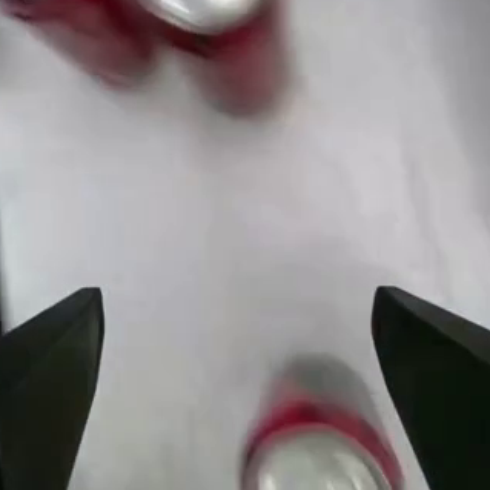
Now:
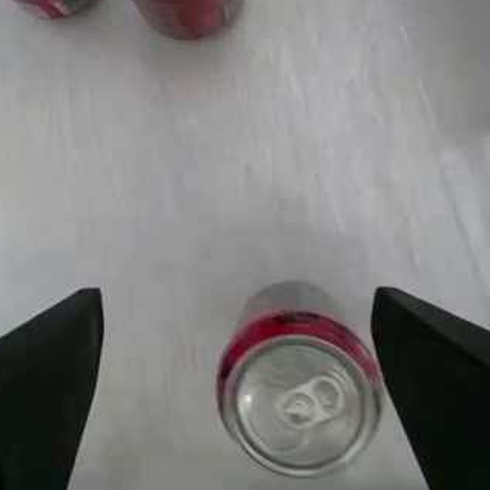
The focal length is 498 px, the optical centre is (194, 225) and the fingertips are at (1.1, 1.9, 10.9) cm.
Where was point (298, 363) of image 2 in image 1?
[320, 459]
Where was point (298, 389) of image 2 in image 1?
[319, 484]
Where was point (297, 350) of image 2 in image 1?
[320, 445]
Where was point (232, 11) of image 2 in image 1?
[280, 92]
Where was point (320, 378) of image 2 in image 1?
[341, 478]
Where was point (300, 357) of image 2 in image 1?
[323, 453]
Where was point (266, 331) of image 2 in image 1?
[291, 419]
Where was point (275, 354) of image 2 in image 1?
[299, 445]
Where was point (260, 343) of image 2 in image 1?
[284, 429]
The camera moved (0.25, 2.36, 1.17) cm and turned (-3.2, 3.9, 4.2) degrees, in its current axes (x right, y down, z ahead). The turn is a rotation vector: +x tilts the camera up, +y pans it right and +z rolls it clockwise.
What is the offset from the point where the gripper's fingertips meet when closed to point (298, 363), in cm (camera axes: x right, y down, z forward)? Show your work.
In image 1: (320, 459)
Lens distortion: small
Corrected for the turn = (320, 459) rotated by (3.2, -3.9, -4.2) degrees = (297, 414)
Parallax in y = 414 − 363 = 51 px
Pixels from centre = 414 − 225 = 189 px
Depth = (focal length × move down − pixels from centre × move ahead) / parallax = (498 × 2.36 − 189 × 1.17) / 51 = (1175.28 − 221.13) / 51 = 954.15 / 51 = 18.7 cm
Right of the camera = (x − centre x) × depth / focal length = (298 − 194) × 18.7 / 498 = 3.9 cm
Down from the camera = (y − centre y) × depth / focal length = (363 − 225) × 18.7 / 498 = 5.2 cm
Offset = (right, down, depth) − fingertips = (3.9, 5.2, 18.7) − (1.1, 1.9, 10.9) = (2.8, 3.3, 7.8) cm
Would the fingertips close on that exact spot? no
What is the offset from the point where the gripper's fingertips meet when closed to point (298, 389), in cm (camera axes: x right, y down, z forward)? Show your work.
In image 1: (319, 484)
Lens distortion: small
Corrected for the turn = (319, 484) rotated by (3.2, -3.9, -4.2) degrees = (298, 438)
Parallax in y = 438 − 389 = 49 px
Pixels from centre = 438 − 225 = 213 px
Depth = (focal length × move down − pixels from centre × move ahead) / parallax = (498 × 2.36 − 213 × 1.17) / 49 = (1175.28 − 249.21) / 49 = 926.07 / 49 = 18.9 cm
Right of the camera = (x − centre x) × depth / focal length = (298 − 194) × 18.9 / 498 = 3.9 cm
Down from the camera = (y − centre y) × depth / focal length = (389 − 225) × 18.9 / 498 = 6.2 cm
Offset = (right, down, depth) − fingertips = (3.9, 6.2, 18.9) − (1.1, 1.9, 10.9) = (2.8, 4.3, 8.0) cm
Would the fingertips close on that exact spot? no
